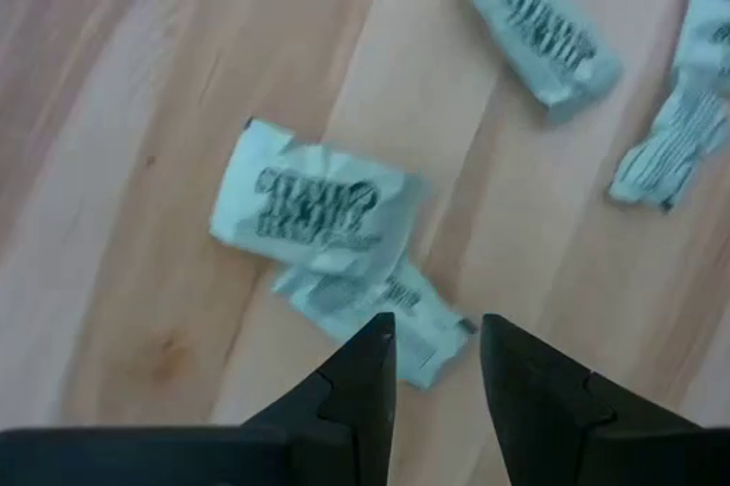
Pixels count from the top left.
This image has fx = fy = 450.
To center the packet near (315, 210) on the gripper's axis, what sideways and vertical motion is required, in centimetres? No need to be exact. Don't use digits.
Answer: Left: three centimetres; up: two centimetres
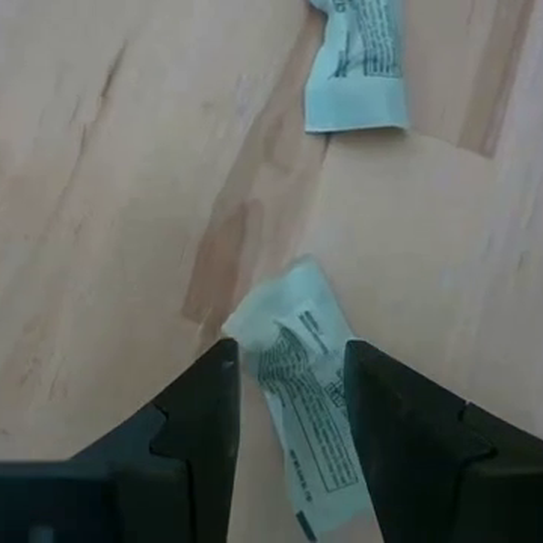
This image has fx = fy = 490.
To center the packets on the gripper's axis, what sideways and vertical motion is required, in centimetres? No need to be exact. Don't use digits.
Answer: Right: zero centimetres; down: one centimetre
